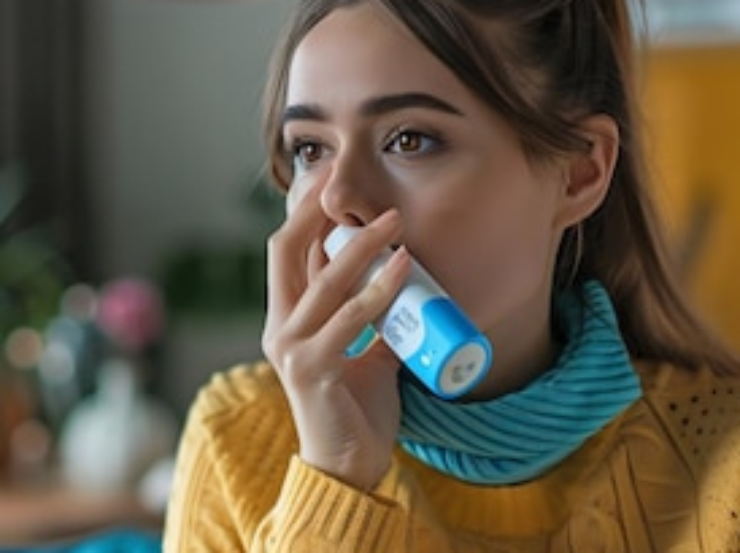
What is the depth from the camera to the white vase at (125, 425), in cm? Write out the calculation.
Opposite edges: (65, 482), (155, 402)
True span across the view ≈ 19.4 cm
Span in the image = √((155 − 65)² + (482 − 402)²) = 120 px
Focal length ≈ 2050 px
Depth = focal length × true span ÷ span in the image = 2050 × 19.4 ÷ 120 = 331.4 cm
